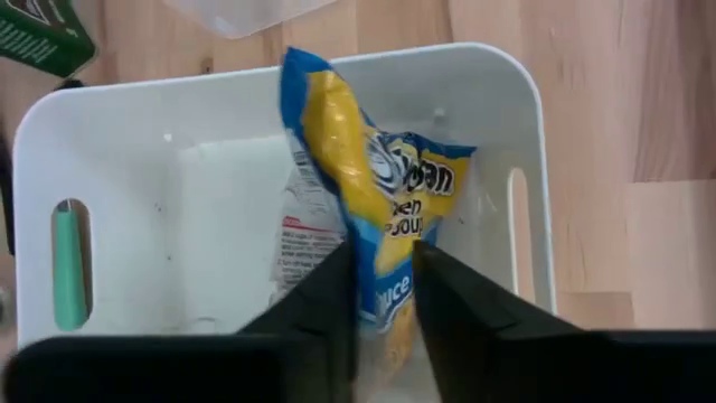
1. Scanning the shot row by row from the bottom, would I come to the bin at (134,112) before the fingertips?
no
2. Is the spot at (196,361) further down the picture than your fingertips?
yes
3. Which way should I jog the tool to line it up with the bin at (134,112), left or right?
left
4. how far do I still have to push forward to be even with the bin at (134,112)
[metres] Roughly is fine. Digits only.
0.07
